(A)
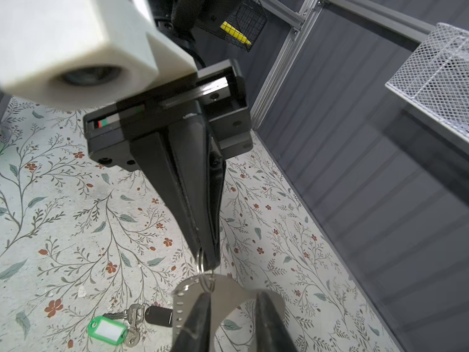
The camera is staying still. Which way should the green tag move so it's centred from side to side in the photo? right
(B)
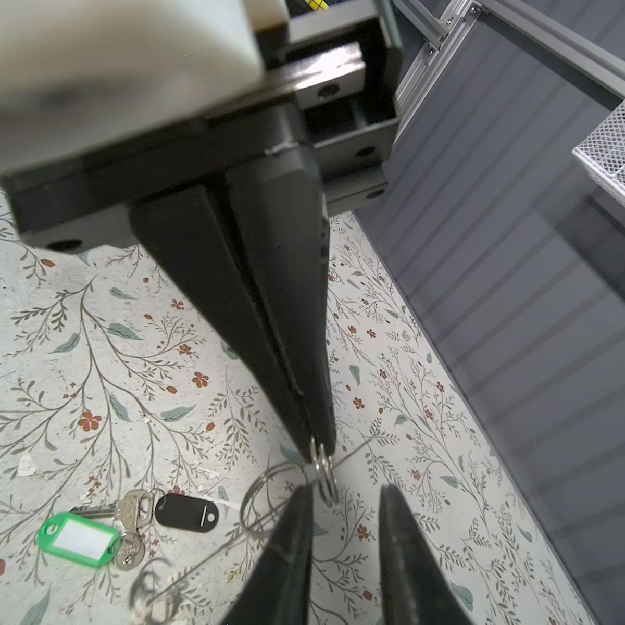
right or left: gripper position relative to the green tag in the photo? right
